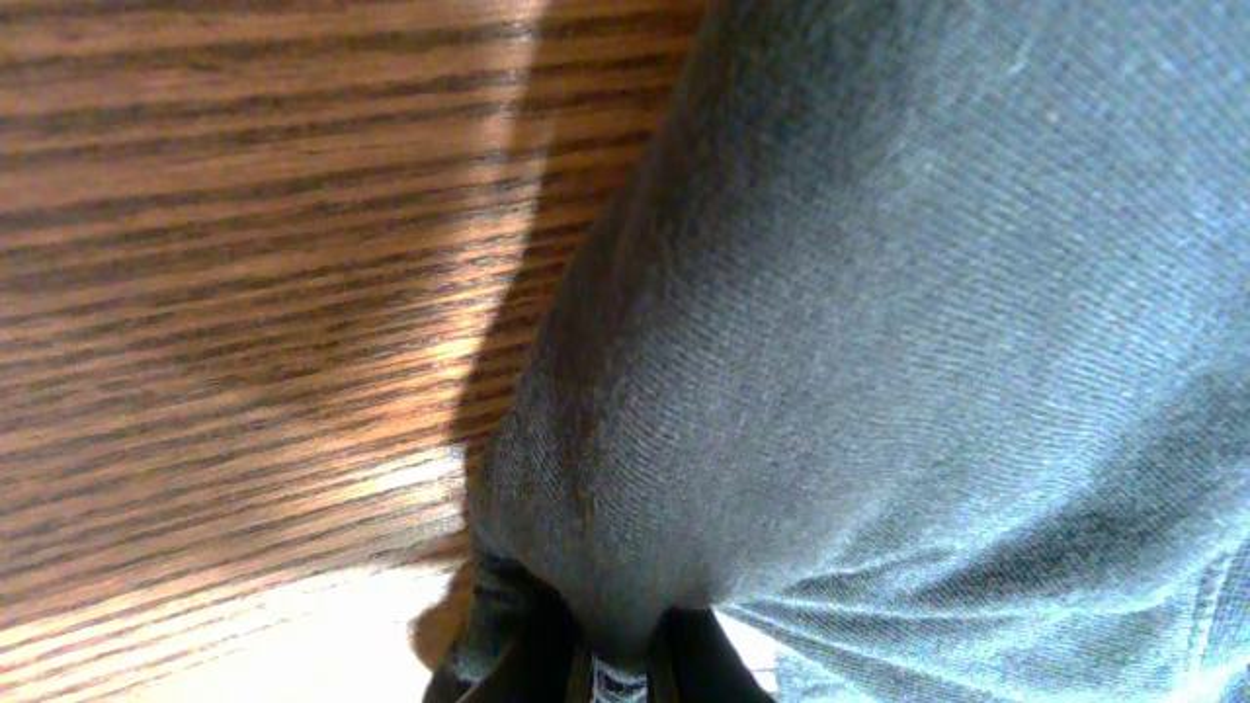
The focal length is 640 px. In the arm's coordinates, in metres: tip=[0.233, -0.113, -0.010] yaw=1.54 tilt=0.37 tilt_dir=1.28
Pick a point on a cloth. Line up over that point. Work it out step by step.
Cloth: at (874, 432)
Where the gripper would land: (621, 577)
Offset right in the picture ≈ 0.036 m
Offset up in the picture ≈ 0.022 m
Picture right, in the arm's axes = (cos(yaw), sin(yaw)) = (cos(1.54), sin(1.54)) = (0.031, 1.000)
Picture up, in the arm's axes = (-sin(yaw), cos(yaw)) = (-1.000, 0.031)
Move = offset right · picture right + offset up · picture up = 0.036 · (0.031, 1.000) + 0.022 · (-1.000, 0.031) = (-0.021, 0.037) m
Goal = tip + move = (0.233, -0.113) + (-0.021, 0.037) = (0.212, -0.076) m
Length of the move = √((-0.021)² + 0.037²) = 0.043 m
Lined up already (within 0.02 m)? 0.043 ≥ 0.02, so no
